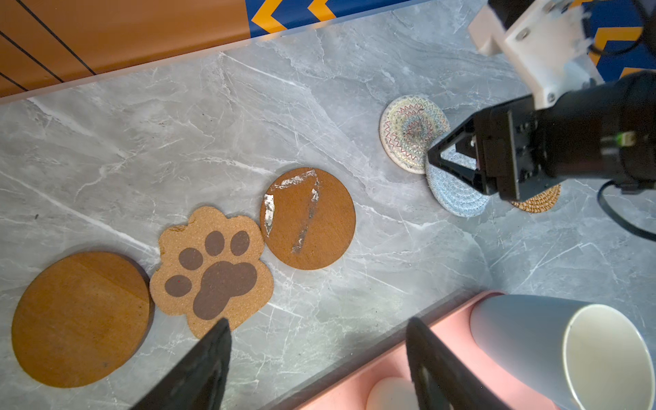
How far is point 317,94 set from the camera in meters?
0.306

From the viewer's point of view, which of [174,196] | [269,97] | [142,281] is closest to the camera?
[142,281]

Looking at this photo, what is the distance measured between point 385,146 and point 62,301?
1.203 feet

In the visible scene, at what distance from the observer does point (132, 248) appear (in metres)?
0.238

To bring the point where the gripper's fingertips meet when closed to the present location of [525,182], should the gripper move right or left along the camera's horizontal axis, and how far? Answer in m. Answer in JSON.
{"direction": "right", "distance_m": 0.150}

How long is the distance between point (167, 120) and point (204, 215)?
0.119 m

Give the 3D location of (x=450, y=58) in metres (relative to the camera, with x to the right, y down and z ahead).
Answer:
(0.202, -0.206, 0.354)

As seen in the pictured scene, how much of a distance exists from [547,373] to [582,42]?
0.743 feet

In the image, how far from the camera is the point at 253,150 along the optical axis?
0.278m

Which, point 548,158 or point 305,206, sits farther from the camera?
point 305,206

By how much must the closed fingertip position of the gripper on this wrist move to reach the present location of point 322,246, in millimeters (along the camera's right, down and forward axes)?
(3, -4, 162)

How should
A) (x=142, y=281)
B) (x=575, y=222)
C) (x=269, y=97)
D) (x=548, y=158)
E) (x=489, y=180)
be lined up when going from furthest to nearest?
(x=575, y=222)
(x=269, y=97)
(x=142, y=281)
(x=489, y=180)
(x=548, y=158)

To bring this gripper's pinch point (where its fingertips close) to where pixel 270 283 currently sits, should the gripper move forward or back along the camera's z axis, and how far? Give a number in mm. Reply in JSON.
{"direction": "forward", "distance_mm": 151}

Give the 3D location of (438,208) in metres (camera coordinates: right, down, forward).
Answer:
(0.154, 0.009, 0.298)

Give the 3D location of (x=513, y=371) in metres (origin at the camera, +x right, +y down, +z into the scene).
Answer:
(0.187, 0.154, 0.221)

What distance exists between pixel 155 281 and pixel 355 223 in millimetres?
214

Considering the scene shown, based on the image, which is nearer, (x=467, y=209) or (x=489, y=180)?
(x=489, y=180)

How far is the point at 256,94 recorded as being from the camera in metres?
0.293

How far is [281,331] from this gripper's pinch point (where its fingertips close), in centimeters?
17.3

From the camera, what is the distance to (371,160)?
0.296 m

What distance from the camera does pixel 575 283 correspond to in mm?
307

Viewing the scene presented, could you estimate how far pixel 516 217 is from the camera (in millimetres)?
314

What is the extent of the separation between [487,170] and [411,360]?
0.153m

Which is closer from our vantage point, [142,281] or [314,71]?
[142,281]

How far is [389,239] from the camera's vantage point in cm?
28.0

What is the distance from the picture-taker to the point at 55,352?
20.3 centimetres

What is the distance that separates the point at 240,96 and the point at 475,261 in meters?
0.355
